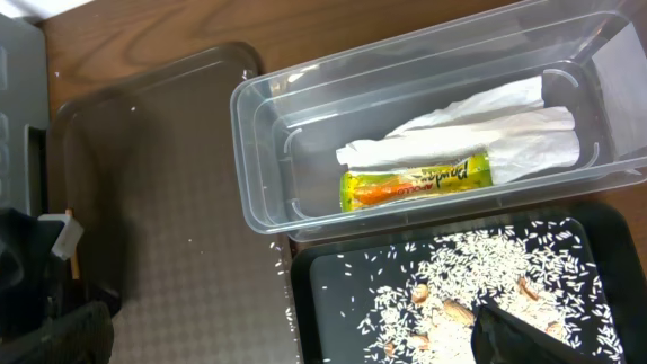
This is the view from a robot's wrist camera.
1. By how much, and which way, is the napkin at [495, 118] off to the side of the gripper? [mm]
189 mm to the right
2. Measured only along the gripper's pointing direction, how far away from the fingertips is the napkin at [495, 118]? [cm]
26.5 cm
